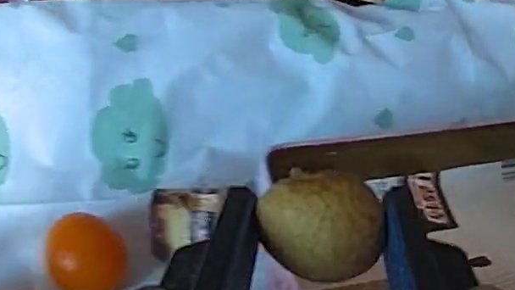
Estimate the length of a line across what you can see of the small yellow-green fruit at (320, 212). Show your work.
True size ≈ 2.5 cm
Opposite edges: (318, 281), (322, 170)
Size in pixels = √((322 − 318)² + (281 − 170)²) = 111 px
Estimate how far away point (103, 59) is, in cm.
27.8
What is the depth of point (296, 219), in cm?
10.5
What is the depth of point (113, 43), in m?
0.283
